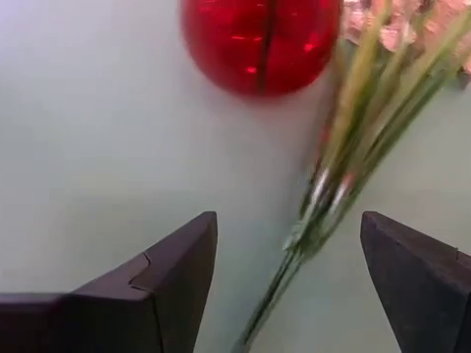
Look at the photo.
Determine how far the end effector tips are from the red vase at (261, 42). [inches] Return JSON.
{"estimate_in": 3}

